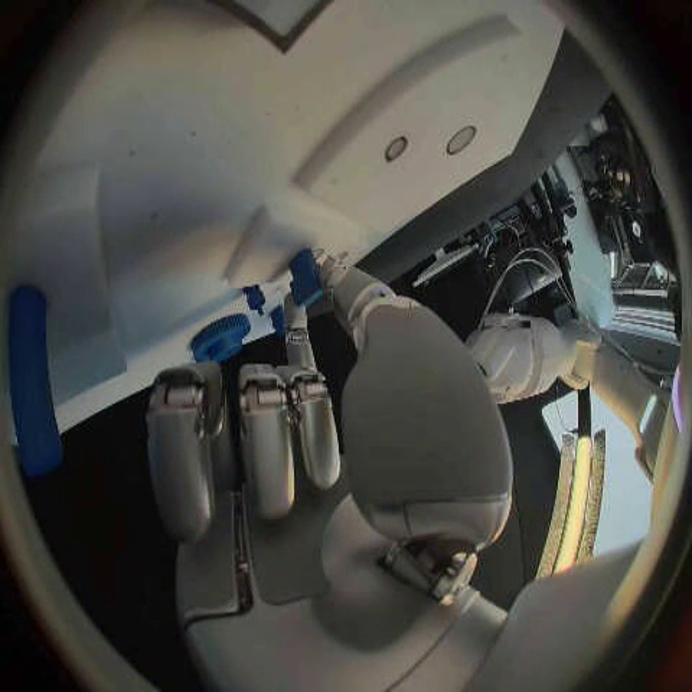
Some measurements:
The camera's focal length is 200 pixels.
please estimate depth for the surface at (384, 214) Approximately 14.1cm.
In three-dimensional space, how far apart are the surface at (206, 332) and the surface at (176, 300)? That's roughly 6.2cm.
camera to the surface at (280, 191) distance pls About 7.4cm.
Calculate the distance from the surface at (280, 191) to the surface at (297, 234). Estimated: 3.3cm.
